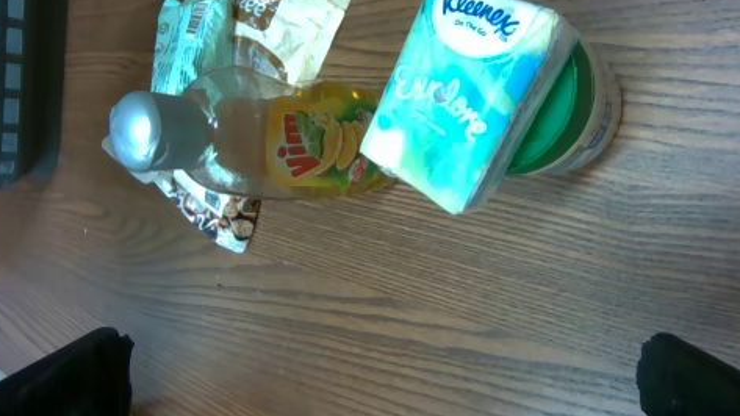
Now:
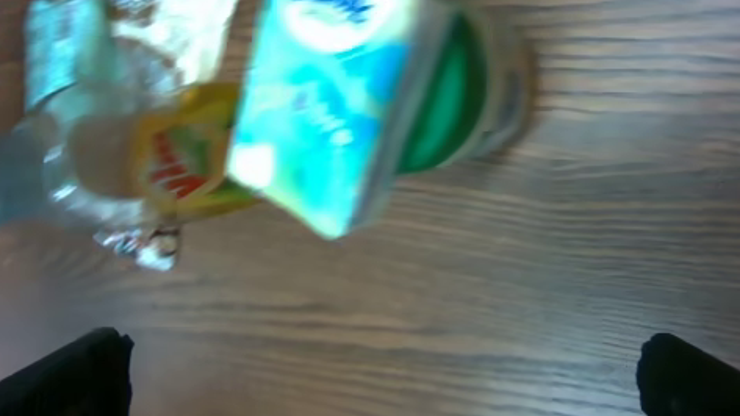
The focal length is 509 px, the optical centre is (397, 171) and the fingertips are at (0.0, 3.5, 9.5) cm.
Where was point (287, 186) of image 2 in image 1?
[412, 167]
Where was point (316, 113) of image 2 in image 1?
[457, 105]
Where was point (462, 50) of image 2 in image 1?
[575, 71]
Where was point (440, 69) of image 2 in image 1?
[556, 84]
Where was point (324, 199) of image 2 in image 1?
[449, 179]
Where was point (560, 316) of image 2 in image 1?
[621, 331]
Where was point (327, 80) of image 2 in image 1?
[469, 79]
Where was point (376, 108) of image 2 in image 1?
[508, 106]
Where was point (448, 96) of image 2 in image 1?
[560, 107]
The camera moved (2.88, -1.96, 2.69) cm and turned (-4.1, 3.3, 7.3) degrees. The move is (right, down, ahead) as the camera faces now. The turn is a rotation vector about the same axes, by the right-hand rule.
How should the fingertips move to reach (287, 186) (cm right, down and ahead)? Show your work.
In image 1: (412, 167)
Lens distortion: small
Corrected for the turn = (412, 167) rotated by (4.1, -3.3, -7.3) degrees = (380, 131)
Disparity in x = 380 - 287 = 93 px
Pixels from centre = 380 - 397 = -17 px
Depth = (focal length × move right - pixels from centre × move ahead) / disparity = (509 × 2.88 - (-17) × 2.69) / 93 = (1465.92 - (-45.73)) / 93 = 1511.65 / 93 = 16.3 cm
Right of the camera = (x - centre x) × depth / focal length = (287 - 397) × 16.3 / 509 = -3.5 cm
Down from the camera = (y - centre y) × depth / focal length = (186 - 171) × 16.3 / 509 = 0.5 cm
From the fingertips = (right, down, depth) - fingertips = (-3.5, 0.5, 16.3) - (0.0, 3.5, 9.5) = (-3.5, -3.0, 6.8) cm
Would the fingertips close on that exact spot? no
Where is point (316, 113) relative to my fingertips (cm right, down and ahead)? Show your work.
In image 1: (457, 105)
Lens distortion: small
Corrected for the turn = (457, 105) rotated by (4.1, -3.3, -7.3) degrees = (417, 63)
Disparity in x = 417 - 316 = 101 px
Pixels from centre = 417 - 397 = 20 px
Depth = (focal length × move right - pixels from centre × move ahead) / disparity = (509 × 2.88 - 20 × 2.69) / 101 = (1465.92 - 53.8) / 101 = 1412.12 / 101 = 14.0 cm
Right of the camera = (x - centre x) × depth / focal length = (316 - 397) × 14.0 / 509 = -2.2 cm
Down from the camera = (y - centre y) × depth / focal length = (113 - 171) × 14.0 / 509 = -1.6 cm
From the fingertips = (right, down, depth) - fingertips = (-2.2, -1.6, 14.0) - (0.0, 3.5, 9.5) = (-2.2, -5.1, 4.5) cm
Would the fingertips close on that exact spot? no
